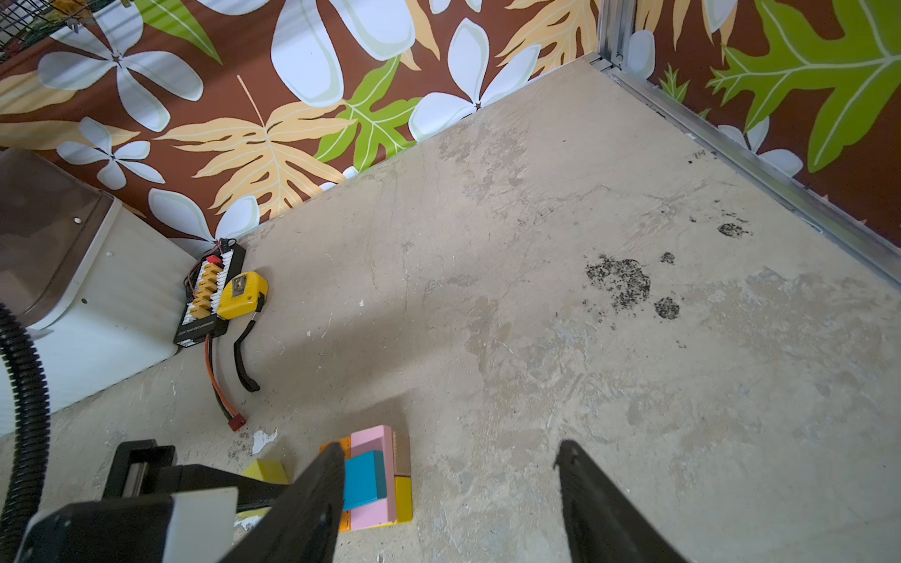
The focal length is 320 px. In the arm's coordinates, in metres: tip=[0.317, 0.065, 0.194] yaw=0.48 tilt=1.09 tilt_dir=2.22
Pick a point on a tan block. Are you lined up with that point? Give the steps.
Tan block: at (402, 453)
Spot straight below the gripper: (524, 488)
Offset right in the picture ~ -0.094 m
Offset up in the picture ~ 0.024 m
Picture right, in the arm's axes = (cos(yaw), sin(yaw)) = (cos(0.48), sin(0.48)) = (0.887, 0.462)
Picture up, in the arm's axes = (-sin(yaw), cos(yaw)) = (-0.462, 0.887)
Move = offset right * picture right + offset up * picture up = -0.094 * (0.887, 0.462) + 0.024 * (-0.462, 0.887) = (-0.094, -0.022) m
New position = tip + move = (0.317, 0.065) + (-0.094, -0.022) = (0.223, 0.043) m
Length of the move = sqrt((-0.094)**2 + (-0.022)**2) = 0.097 m
Lined up (within 0.02 m)? 0.097 >= 0.02, so no
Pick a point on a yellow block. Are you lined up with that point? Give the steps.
Yellow block: at (404, 497)
Spot straight below the gripper: (524, 488)
Offset right in the picture ~ -0.091 m
Offset up in the picture ~ -0.004 m
Picture right, in the arm's axes = (cos(yaw), sin(yaw)) = (cos(0.48), sin(0.48)) = (0.887, 0.462)
Picture up, in the arm's axes = (-sin(yaw), cos(yaw)) = (-0.462, 0.887)
Move = offset right * picture right + offset up * picture up = -0.091 * (0.887, 0.462) + (-0.004) * (-0.462, 0.887) = (-0.079, -0.046) m
New position = tip + move = (0.317, 0.065) + (-0.079, -0.046) = (0.238, 0.019) m
Length of the move = sqrt((-0.079)**2 + (-0.046)**2) = 0.091 m
Lined up (within 0.02 m)? 0.091 >= 0.02, so no
